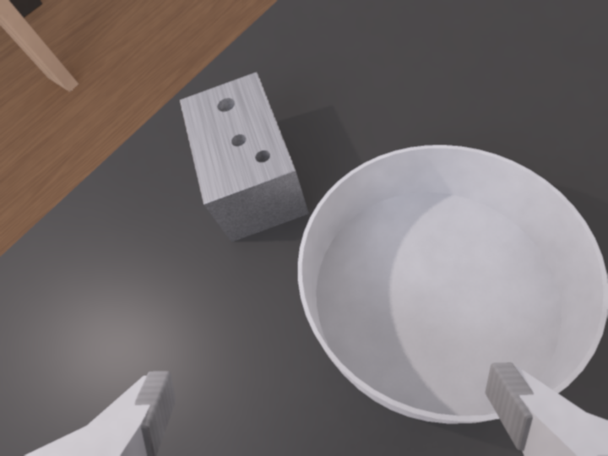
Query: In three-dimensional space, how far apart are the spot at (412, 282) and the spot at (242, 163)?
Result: 12.9 centimetres
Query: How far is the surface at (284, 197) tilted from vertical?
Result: 0 degrees
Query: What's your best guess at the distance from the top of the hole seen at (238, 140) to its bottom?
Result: 0.8 centimetres
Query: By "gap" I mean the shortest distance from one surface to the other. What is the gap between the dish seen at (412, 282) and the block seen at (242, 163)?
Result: 2.4 centimetres
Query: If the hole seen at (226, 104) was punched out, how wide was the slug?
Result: 1.3 centimetres
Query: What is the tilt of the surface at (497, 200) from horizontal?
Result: 87 degrees
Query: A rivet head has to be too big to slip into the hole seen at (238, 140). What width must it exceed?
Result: 1.0 centimetres
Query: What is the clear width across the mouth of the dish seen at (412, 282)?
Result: 14.4 centimetres
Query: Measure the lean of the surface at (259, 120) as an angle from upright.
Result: 90 degrees
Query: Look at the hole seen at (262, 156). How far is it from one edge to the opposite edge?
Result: 1.0 centimetres
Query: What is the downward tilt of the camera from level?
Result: 60 degrees
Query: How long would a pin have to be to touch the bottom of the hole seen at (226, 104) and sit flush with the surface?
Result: 0.9 centimetres
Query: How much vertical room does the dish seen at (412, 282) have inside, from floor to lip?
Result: 4.6 centimetres
